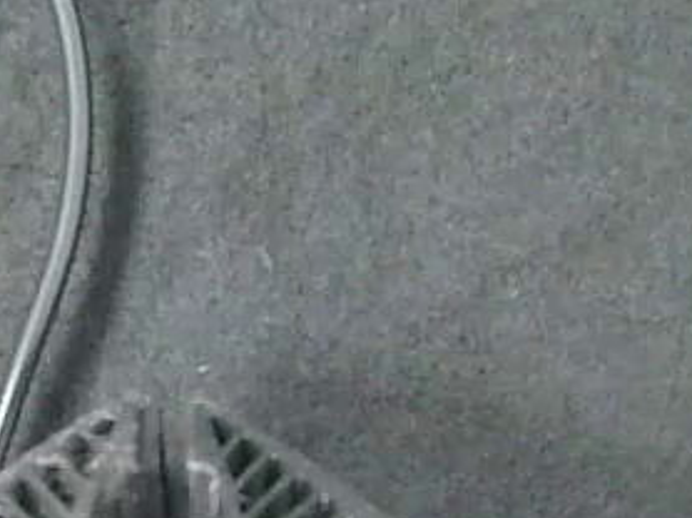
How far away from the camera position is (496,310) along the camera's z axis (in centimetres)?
13.7

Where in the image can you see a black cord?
[78,145]

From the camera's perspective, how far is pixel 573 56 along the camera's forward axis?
0.460 ft

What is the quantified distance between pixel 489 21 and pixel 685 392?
5.0cm

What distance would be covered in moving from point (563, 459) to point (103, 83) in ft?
0.236

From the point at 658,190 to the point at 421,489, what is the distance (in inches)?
1.77

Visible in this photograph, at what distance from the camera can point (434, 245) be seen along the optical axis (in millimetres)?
138

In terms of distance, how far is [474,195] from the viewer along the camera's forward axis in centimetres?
13.8

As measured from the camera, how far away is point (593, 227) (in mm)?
138

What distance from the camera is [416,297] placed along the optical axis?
137mm

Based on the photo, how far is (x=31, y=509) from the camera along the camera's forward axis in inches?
4.27

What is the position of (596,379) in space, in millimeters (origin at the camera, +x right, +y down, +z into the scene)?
(29, 14, 136)

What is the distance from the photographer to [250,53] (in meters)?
0.140

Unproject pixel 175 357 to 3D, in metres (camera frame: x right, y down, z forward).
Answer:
(-0.021, 0.012, 0.136)
